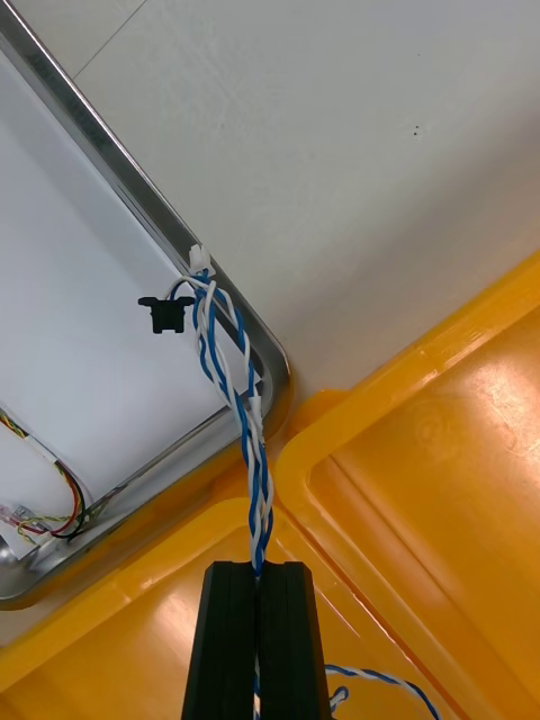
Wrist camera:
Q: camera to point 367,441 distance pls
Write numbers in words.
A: Two hundred sixty-eight millimetres.
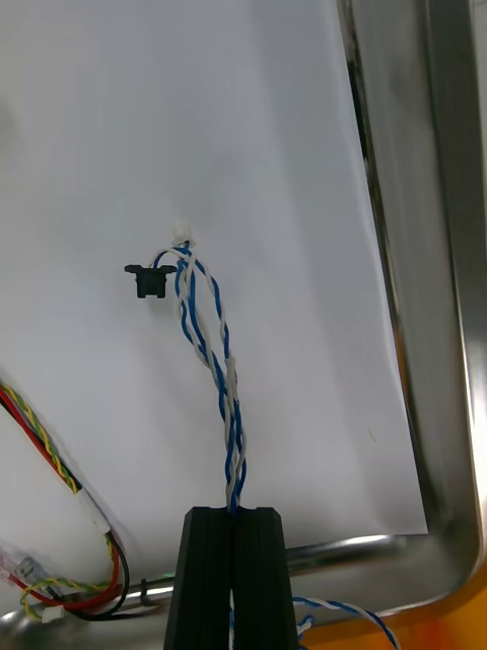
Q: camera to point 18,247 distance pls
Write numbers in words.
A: One hundred forty-two millimetres.
